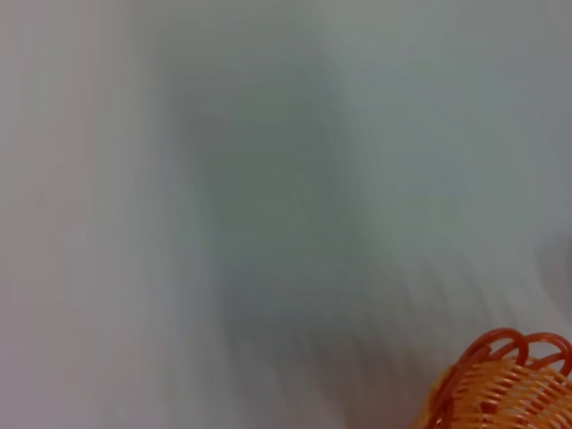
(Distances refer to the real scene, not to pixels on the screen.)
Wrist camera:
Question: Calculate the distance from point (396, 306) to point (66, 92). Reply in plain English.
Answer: About 6.7 inches.

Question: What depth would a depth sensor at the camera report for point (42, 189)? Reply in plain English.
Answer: Somewhere near 7.8 inches.

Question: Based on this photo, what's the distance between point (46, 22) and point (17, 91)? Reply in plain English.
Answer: I'd say 1.4 inches.

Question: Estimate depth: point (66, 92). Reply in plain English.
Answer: It's about 8.4 inches away.

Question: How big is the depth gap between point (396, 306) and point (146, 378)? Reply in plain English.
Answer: Point (396, 306) is 2.6 inches farther back.

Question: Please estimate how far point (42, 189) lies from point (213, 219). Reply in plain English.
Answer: My estimate is 2.6 inches.

